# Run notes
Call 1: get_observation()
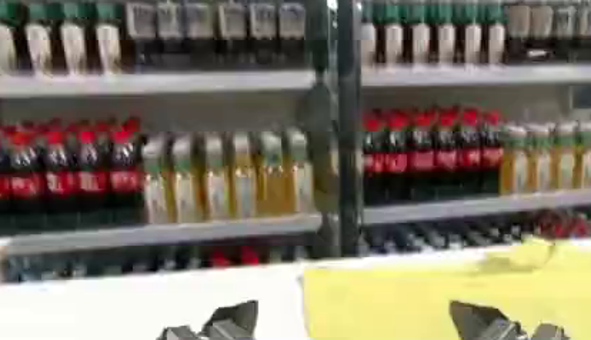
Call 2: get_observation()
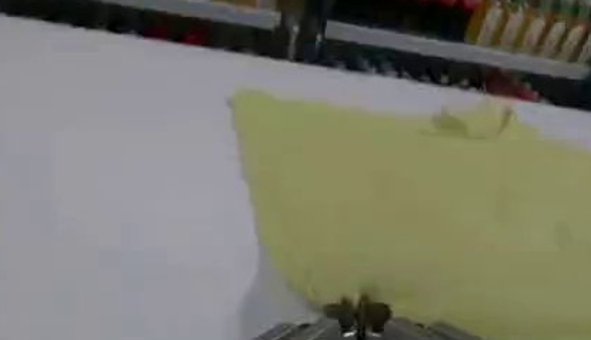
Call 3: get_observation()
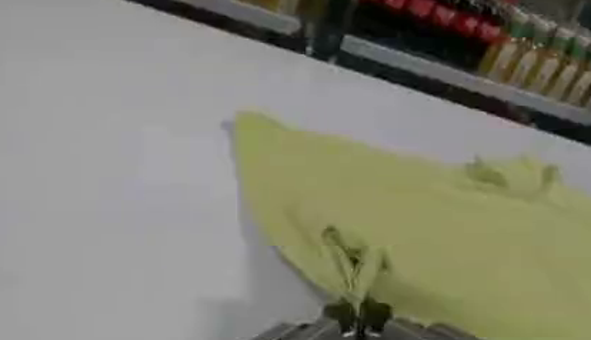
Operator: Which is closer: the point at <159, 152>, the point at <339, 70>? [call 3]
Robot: point at <159, 152>
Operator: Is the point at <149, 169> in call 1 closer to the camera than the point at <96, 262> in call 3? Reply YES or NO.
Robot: NO.
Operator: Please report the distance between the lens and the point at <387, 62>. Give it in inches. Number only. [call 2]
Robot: 56.6
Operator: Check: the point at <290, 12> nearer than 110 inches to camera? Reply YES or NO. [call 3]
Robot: YES.
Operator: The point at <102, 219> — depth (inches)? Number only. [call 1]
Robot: 45.9
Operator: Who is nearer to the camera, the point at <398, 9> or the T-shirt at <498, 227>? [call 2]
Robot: T-shirt at <498, 227>
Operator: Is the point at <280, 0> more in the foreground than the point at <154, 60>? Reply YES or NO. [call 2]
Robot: NO.
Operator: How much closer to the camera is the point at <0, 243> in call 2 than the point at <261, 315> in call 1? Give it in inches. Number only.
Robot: 9.7
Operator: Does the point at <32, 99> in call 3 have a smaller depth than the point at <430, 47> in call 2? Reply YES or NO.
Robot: YES.
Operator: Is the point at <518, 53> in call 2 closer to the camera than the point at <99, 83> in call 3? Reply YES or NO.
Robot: NO.
